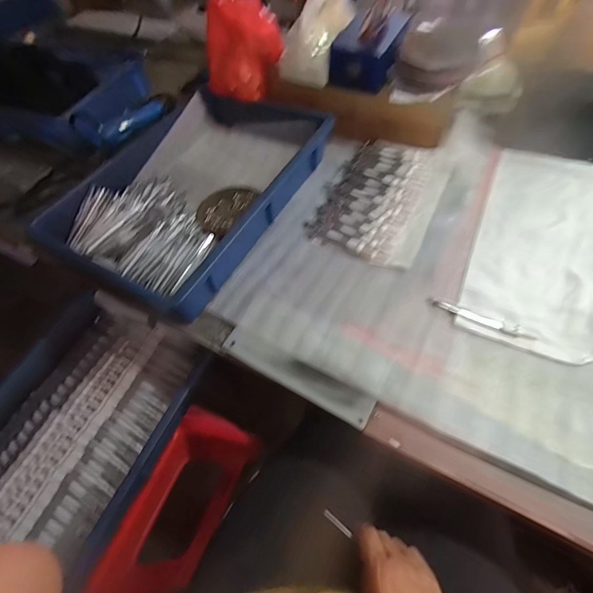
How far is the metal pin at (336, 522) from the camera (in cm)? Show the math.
Edges: (323, 510), (352, 537)
True size ≈ 4.7 cm
Apparent size = sqrt((352 - 323)^2 + (537 - 510)^2) = 40 px
Focal length ≈ 320 px
Distance = focal length * true size / apparent size = 320 * 4.7 / 40 = 37.6 cm
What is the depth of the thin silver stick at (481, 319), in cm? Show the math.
Edges: (429, 303), (536, 338)
True size ≈ 14.4 cm
Apparent size = sqrt((536 - 429)^2 + (338 - 303)^2) = 113 px
Distance = focal length * true size / apparent size = 320 * 14.4 / 113 = 40.8 cm
